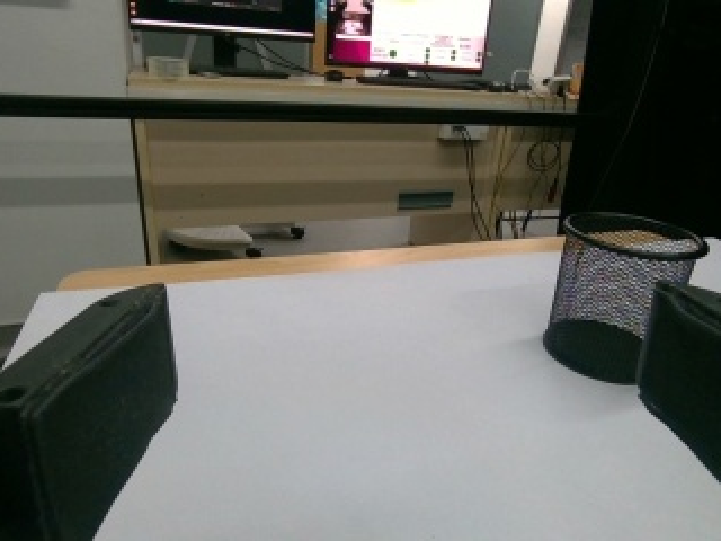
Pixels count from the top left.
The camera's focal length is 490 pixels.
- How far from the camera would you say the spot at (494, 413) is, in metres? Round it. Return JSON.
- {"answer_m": 0.30}
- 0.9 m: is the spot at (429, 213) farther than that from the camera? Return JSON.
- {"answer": true}
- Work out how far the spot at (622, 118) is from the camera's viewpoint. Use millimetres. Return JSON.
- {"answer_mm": 1397}
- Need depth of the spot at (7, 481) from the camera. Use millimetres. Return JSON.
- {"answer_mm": 55}
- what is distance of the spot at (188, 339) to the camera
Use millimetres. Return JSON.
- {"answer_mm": 354}
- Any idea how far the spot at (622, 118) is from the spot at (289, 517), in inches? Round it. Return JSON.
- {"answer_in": 60}
